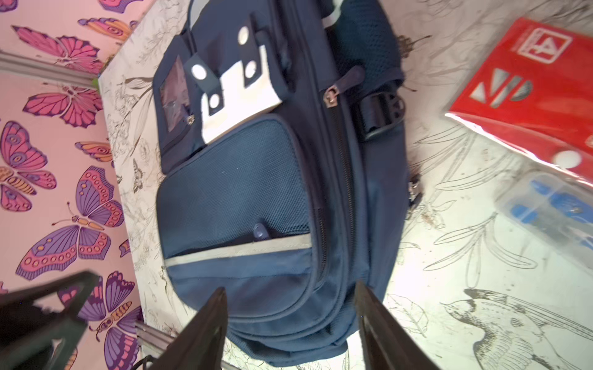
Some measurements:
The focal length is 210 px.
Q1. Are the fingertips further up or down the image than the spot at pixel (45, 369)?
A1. up

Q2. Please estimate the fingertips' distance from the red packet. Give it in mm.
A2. ~229mm

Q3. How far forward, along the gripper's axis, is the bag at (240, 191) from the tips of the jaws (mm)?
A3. ~115mm

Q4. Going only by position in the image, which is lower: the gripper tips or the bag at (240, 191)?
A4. the gripper tips

